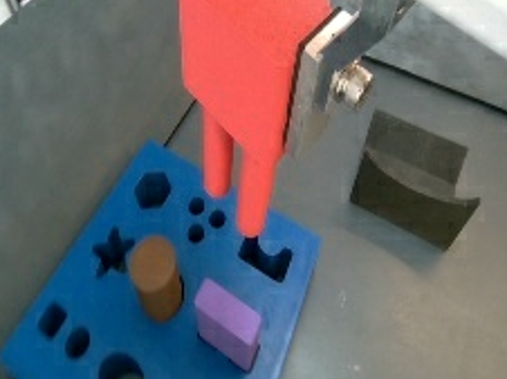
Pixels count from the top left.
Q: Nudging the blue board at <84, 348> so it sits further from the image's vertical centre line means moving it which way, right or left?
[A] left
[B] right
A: A
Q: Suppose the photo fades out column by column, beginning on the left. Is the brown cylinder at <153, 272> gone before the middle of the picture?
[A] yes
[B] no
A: A
